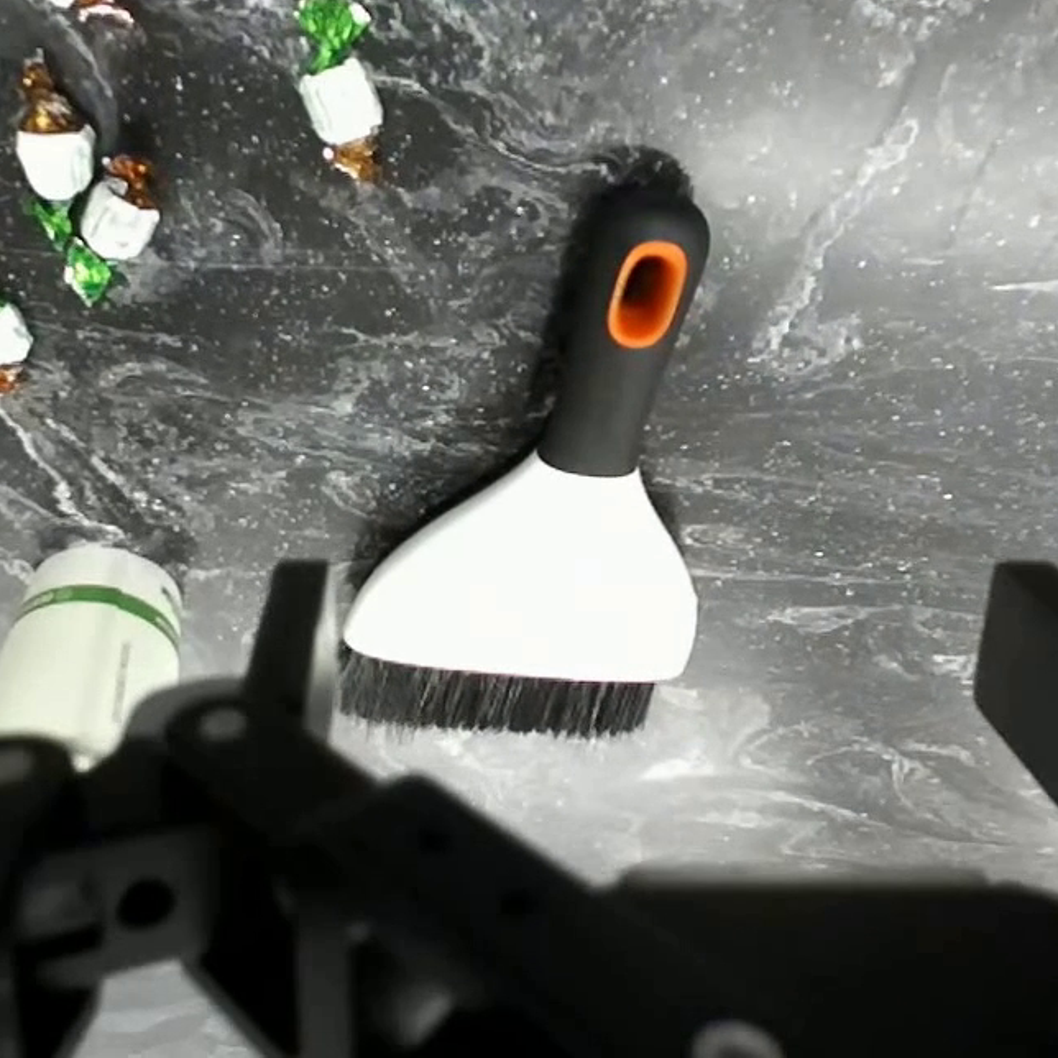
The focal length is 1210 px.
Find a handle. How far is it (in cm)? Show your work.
Pixel: (648, 242)
Endpoints: (569, 318), (670, 349)
Apparent size = sqrt((670 - 569)**2 + (349 - 318)**2) = 106 px
Actual size ~ 3.3 cm
Distance from the camera = focal length * actual size / apparent size = 1210 * 3.3 / 106 = 37.7 cm
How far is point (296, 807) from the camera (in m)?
0.101
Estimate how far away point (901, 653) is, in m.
0.556
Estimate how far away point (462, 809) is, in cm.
9.5
